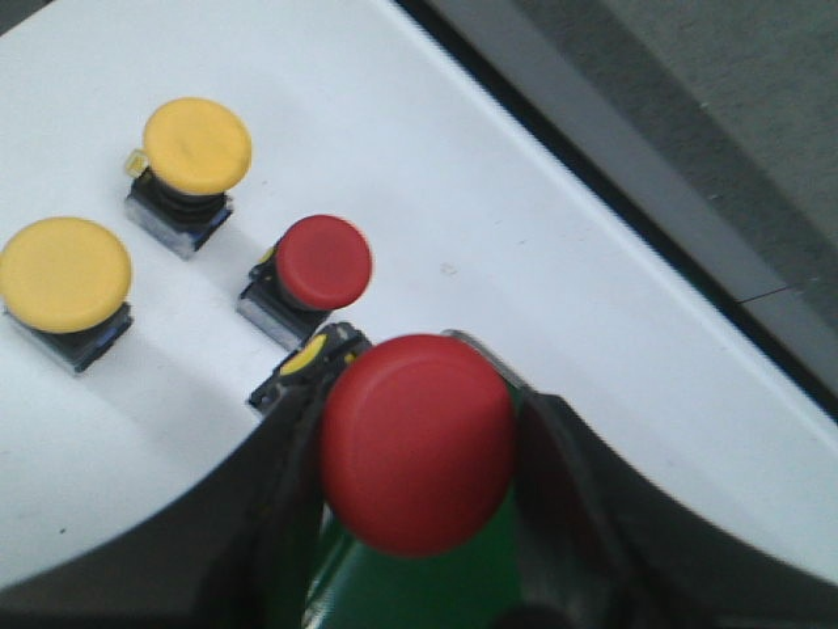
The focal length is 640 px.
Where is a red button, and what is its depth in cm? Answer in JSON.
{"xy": [417, 439], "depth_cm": 11.3}
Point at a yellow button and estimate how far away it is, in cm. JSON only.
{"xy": [66, 269], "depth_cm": 20.7}
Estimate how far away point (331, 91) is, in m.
0.359
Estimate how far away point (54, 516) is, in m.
0.250
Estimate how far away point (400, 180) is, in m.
0.362
